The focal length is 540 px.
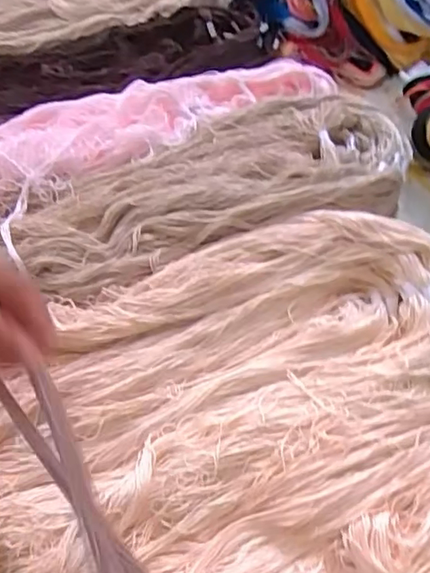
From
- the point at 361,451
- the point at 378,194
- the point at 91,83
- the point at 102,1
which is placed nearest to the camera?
the point at 361,451

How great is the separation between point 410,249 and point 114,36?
492mm

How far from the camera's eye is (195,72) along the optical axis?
708mm

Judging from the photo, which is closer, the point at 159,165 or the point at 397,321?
the point at 397,321

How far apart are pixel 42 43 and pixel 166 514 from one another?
0.636 meters

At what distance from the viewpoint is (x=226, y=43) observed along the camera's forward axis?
0.720 meters

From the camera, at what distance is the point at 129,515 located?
43.3cm

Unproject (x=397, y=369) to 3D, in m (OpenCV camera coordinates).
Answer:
(0.165, 0.077, 0.474)

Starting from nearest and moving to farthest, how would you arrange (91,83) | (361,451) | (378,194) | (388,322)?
1. (361,451)
2. (388,322)
3. (378,194)
4. (91,83)

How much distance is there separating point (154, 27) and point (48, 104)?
0.188 metres

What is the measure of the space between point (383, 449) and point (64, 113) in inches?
20.71

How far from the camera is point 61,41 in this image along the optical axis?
30.07 inches

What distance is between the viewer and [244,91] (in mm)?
688

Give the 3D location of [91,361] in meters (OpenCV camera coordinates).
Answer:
(-0.116, 0.074, 0.504)

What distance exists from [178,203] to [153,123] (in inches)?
5.59

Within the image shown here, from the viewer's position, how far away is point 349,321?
50.6cm

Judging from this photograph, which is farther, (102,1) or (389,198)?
(102,1)

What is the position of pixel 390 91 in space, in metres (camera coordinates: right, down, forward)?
(0.235, -0.254, 0.747)

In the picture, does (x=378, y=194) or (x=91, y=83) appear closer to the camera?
(x=378, y=194)

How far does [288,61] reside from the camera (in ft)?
2.350

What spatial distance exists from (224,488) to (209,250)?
0.758 ft

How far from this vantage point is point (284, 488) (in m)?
0.435

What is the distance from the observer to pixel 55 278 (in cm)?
53.4
